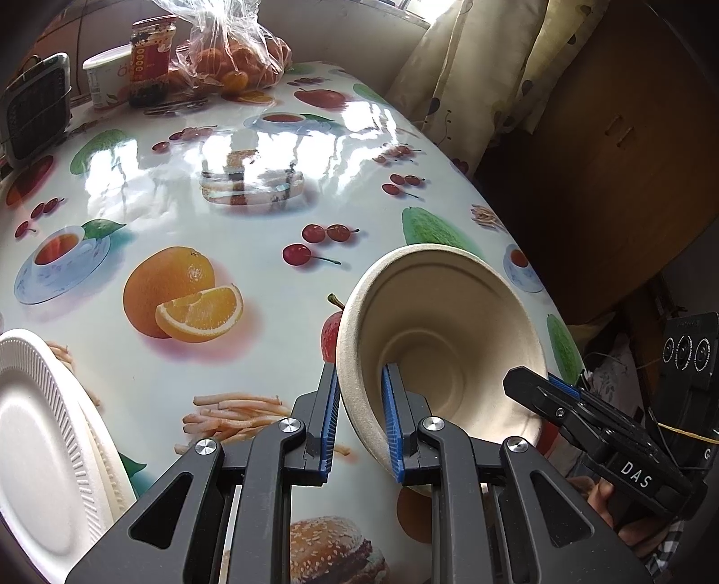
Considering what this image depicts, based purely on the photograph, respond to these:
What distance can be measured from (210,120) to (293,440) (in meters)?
0.336

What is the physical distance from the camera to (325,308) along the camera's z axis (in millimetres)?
179

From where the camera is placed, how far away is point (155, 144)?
192 millimetres

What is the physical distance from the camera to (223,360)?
138 mm

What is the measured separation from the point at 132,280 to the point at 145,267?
0.014 meters

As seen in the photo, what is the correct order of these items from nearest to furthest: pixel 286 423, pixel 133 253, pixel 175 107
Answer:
pixel 286 423 < pixel 133 253 < pixel 175 107

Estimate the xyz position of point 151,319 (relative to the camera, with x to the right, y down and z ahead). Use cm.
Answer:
(-12.2, 1.0, 13.0)

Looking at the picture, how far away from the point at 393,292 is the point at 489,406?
9.6cm

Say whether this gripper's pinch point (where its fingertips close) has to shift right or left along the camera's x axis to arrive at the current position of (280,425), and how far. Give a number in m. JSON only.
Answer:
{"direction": "left", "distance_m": 0.024}

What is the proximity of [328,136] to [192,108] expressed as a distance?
0.189 meters

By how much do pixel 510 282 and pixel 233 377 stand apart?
27.0cm

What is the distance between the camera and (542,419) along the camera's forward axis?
12.4cm

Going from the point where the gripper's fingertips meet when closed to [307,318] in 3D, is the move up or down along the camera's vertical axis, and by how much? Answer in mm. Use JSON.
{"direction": "up", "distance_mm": 24}

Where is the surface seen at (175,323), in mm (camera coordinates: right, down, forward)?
(-106, 13, 136)

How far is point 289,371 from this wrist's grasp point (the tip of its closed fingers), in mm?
44

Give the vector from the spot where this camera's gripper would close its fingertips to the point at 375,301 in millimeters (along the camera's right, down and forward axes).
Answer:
(9, -35, 6)

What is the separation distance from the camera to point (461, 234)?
272mm

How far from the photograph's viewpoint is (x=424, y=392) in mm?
165

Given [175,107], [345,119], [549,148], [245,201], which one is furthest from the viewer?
[549,148]

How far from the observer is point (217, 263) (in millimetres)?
163

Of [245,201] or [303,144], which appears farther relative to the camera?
[303,144]

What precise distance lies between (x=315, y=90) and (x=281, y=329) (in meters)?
0.421

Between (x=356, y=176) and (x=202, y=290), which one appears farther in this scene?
(x=356, y=176)

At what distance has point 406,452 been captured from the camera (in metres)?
0.072

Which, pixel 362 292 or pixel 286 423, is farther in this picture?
pixel 362 292

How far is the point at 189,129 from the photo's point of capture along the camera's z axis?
0.716 ft

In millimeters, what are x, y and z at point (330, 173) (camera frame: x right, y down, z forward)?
(-27, -127, 250)
